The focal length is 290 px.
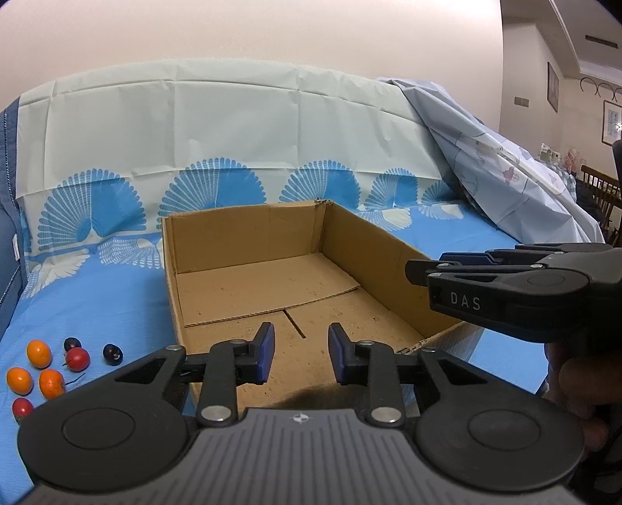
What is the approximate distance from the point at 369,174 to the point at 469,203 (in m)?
0.55

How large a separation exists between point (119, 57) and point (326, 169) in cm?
68.8

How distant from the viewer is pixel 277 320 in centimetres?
37.4

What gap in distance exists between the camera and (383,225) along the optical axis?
77.2cm

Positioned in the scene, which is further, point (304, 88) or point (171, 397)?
point (304, 88)

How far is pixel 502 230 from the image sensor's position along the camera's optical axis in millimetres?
854

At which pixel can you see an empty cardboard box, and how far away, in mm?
(373, 248), 421 mm

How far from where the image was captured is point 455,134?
2.933 ft

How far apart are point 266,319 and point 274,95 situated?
57.1cm

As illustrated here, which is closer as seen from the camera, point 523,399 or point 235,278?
point 523,399

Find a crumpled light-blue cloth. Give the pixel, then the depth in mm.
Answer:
[505, 175], 791 mm

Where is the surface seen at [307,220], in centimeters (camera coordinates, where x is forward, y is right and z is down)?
(50.5, 0.7, -7.0)

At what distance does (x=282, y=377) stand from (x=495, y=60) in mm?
2233

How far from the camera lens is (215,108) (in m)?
0.59

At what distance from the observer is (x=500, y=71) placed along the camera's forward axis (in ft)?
4.43

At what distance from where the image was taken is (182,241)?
418 mm

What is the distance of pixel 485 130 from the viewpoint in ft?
2.71

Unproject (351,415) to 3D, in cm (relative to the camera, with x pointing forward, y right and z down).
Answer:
(6.0, 1.1, 3.6)

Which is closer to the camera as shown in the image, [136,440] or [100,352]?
[136,440]
